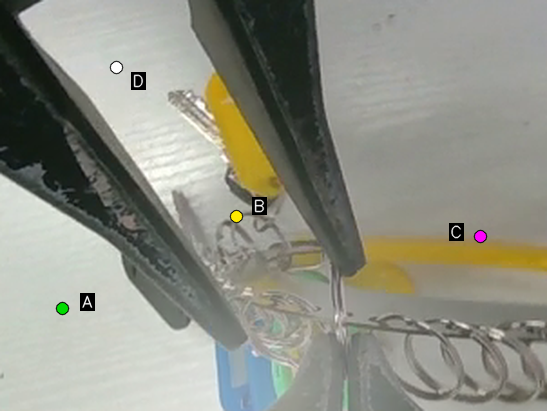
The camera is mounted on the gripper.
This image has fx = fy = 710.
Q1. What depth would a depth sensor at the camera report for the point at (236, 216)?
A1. 24 cm

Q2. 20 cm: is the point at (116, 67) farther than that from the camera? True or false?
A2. True

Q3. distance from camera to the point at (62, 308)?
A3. 25 cm

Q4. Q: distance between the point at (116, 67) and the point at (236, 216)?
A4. 7 cm

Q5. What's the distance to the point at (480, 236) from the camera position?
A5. 22 cm

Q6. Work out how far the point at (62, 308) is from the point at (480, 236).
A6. 14 cm

